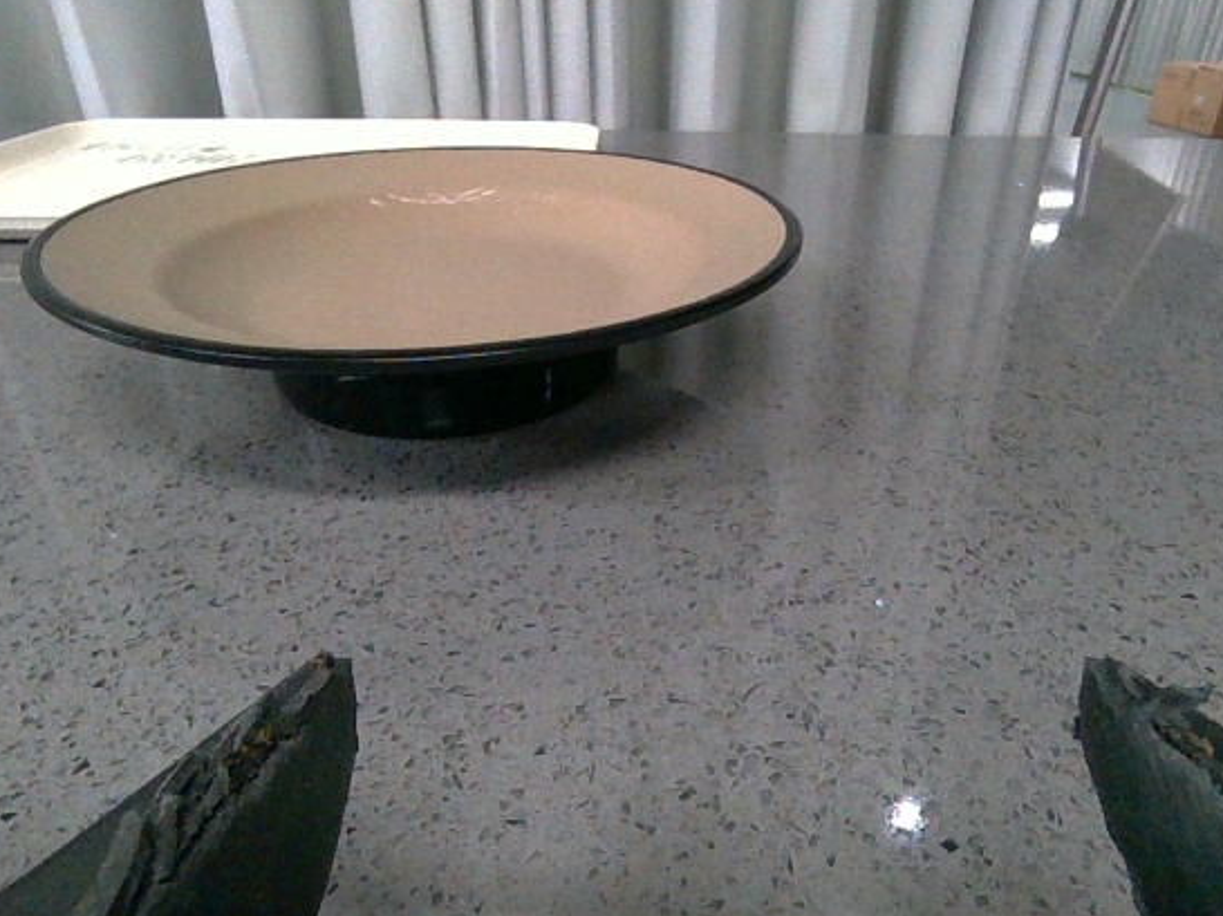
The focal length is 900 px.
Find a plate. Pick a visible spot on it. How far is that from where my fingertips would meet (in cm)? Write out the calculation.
Where the fingertips would meet: at (695, 683), depth ≈ 10.0 cm
Plate: at (413, 247), depth ≈ 33.9 cm
Forward = object depth − fingertip depth = 33.9 − 10.0 = 23.9 cm
Right of the fingertips ≈ -8.9 cm
Down from the fingertips ≈ -11.2 cm
Straight-line distance = √(forward² + right² + down²) = √(23.9² + (-8.9)² + (-11.2)²) = 27.9 cm
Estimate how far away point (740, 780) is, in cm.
14.8
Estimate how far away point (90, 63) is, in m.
0.68
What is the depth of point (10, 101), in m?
0.73
